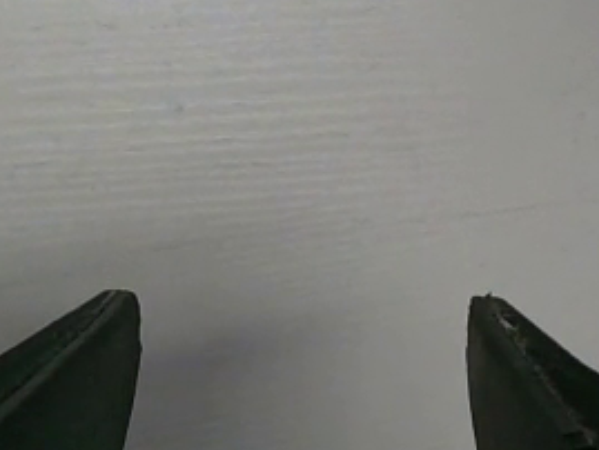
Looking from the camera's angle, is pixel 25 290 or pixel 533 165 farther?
pixel 533 165

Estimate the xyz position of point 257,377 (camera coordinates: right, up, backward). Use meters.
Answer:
(-0.012, -0.045, -0.258)

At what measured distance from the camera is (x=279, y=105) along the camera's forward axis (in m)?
0.24

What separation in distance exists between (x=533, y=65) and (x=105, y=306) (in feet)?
0.54

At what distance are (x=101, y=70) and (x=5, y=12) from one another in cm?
2.7

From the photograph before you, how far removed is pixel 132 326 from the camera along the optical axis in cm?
14.8

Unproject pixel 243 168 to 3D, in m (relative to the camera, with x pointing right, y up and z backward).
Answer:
(-0.015, 0.016, -0.244)

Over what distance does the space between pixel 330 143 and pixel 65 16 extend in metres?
0.08

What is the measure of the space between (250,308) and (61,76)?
0.08 m

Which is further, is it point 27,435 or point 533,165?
point 533,165

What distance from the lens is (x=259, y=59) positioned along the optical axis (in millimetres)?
238

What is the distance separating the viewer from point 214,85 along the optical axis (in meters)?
0.24

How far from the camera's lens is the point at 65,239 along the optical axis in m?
0.24

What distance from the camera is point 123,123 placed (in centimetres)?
23.5

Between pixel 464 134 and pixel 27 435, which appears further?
pixel 464 134

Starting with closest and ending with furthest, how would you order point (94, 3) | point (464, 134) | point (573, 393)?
point (573, 393) < point (94, 3) < point (464, 134)

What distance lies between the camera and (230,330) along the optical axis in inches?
9.97

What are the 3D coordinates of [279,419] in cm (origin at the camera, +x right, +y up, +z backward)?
(-0.6, -5.8, -26.2)

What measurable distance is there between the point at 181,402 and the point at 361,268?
0.07 m

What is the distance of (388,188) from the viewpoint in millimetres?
253

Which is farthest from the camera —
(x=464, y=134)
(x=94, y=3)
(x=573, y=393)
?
(x=464, y=134)

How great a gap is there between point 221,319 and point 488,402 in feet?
0.45

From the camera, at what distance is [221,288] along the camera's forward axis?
0.25 meters
